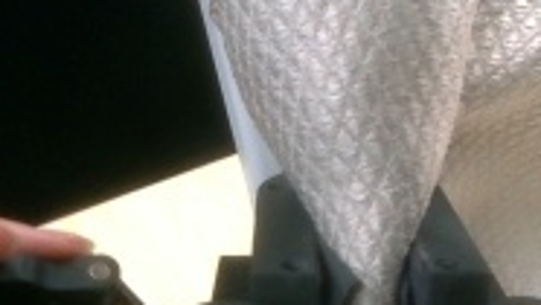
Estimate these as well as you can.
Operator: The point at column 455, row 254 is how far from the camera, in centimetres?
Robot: 7.6 cm
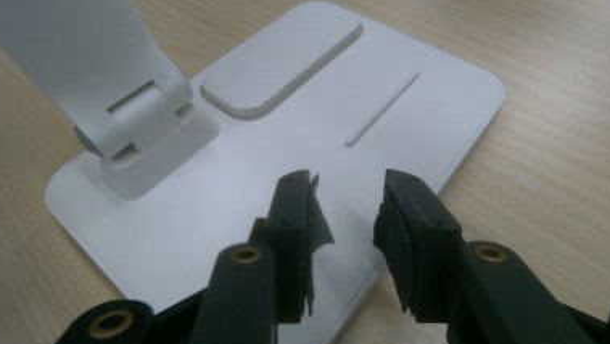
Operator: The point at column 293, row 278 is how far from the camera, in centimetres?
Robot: 6.9 cm
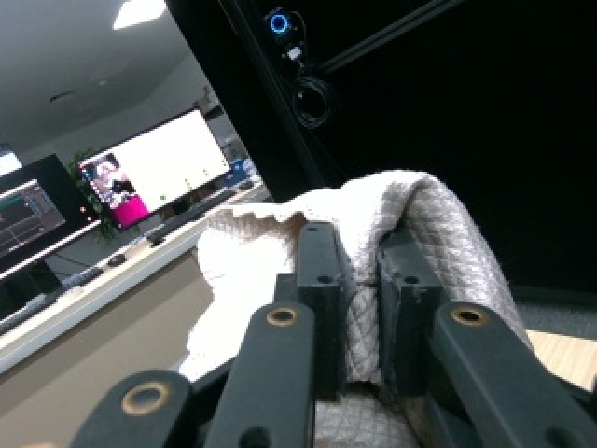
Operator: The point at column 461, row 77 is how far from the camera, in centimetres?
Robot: 106.2 cm
